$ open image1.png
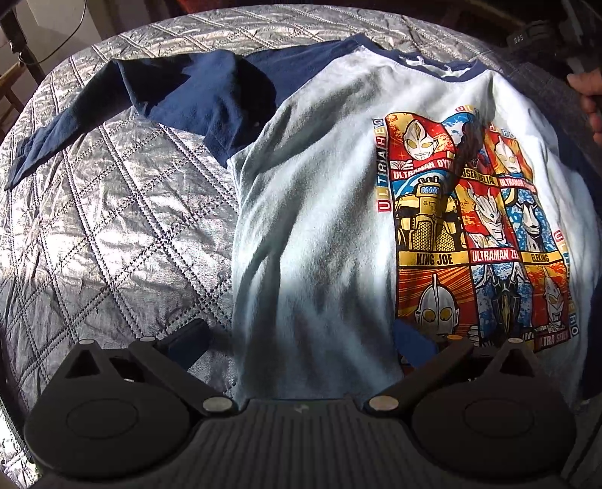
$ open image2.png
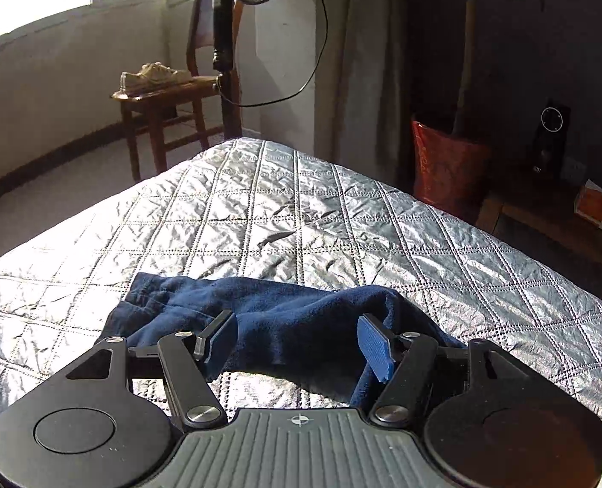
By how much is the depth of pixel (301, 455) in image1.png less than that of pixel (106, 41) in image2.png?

1.402 m

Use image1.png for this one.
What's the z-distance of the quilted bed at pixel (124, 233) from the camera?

around 0.171 m

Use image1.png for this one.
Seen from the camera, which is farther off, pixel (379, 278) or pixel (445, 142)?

pixel (445, 142)

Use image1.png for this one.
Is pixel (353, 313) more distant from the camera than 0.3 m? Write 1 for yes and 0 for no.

0

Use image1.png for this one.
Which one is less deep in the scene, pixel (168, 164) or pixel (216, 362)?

pixel (216, 362)

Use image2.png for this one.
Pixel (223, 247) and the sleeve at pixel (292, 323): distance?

around 0.111 m

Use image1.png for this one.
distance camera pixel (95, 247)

around 0.170 m

